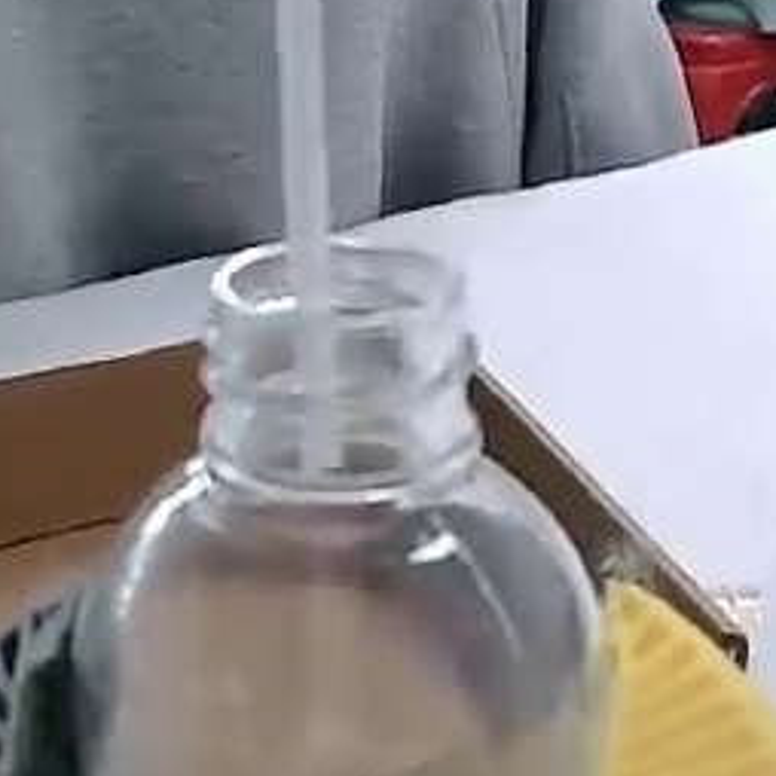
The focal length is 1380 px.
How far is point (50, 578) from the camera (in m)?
0.353
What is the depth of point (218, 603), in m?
0.103
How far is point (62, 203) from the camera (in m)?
0.484
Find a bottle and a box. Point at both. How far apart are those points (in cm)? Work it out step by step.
Bottle: at (340, 652), depth ≈ 10.0 cm
Box: at (7, 481), depth ≈ 35.7 cm
Offset in the image plane ≈ 7.2 cm
Depth offset = 35.7 − 10.0 = 25.7 cm
Total distance = √(offset in the image plane² + depth offset²) = √(7.2² + 25.7²) = 26.7 cm
